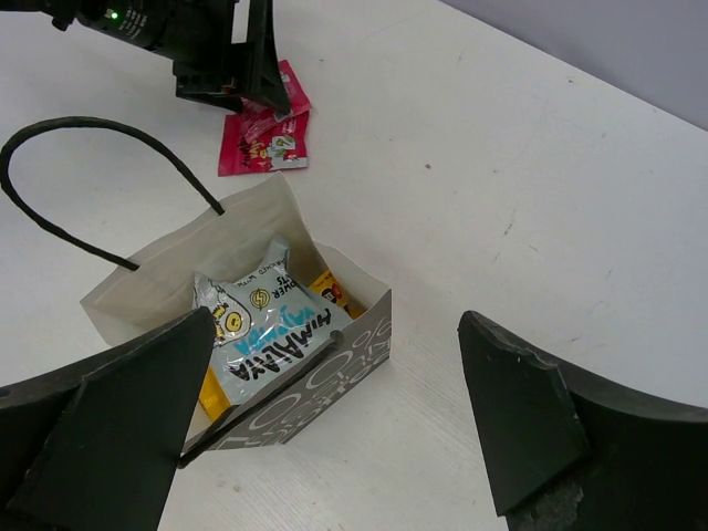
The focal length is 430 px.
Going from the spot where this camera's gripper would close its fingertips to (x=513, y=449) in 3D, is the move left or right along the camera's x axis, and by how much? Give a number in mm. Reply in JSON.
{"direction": "right", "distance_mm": 44}

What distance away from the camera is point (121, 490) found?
91 millimetres

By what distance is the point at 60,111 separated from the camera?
1.841ft

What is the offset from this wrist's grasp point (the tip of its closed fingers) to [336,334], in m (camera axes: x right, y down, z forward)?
(-0.002, 0.015, 0.067)

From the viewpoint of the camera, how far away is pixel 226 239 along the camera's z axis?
0.871 ft

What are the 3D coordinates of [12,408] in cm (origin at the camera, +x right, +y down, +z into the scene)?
(-5.1, 2.1, 6.4)

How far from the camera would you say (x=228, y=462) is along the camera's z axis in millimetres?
396

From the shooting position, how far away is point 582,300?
422mm

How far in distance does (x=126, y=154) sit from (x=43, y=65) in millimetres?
215

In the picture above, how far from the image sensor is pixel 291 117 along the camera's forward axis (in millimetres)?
520

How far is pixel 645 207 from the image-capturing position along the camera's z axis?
1.476ft

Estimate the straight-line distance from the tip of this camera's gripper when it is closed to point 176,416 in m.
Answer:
0.058

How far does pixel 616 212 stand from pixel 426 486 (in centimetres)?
33.5

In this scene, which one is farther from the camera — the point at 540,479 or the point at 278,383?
the point at 278,383

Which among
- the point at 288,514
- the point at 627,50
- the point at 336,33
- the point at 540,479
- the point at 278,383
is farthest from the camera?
the point at 336,33

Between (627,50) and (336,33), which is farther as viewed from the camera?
(336,33)

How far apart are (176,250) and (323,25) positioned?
1.509 ft

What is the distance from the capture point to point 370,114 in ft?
1.700

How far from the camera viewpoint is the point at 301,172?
49.9 centimetres

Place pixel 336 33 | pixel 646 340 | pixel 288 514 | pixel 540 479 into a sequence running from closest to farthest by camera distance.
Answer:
pixel 540 479 → pixel 288 514 → pixel 646 340 → pixel 336 33

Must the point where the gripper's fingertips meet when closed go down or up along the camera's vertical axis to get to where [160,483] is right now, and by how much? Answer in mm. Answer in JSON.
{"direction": "down", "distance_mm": 38}

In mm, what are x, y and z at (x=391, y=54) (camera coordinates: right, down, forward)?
(47, -276, 547)

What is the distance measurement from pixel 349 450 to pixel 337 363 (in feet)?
0.516

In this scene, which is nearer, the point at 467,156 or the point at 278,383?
the point at 278,383

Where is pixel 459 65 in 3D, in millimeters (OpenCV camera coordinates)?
(130, -255, 533)

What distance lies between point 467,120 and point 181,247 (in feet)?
1.258

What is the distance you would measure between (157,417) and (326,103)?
1.597 ft
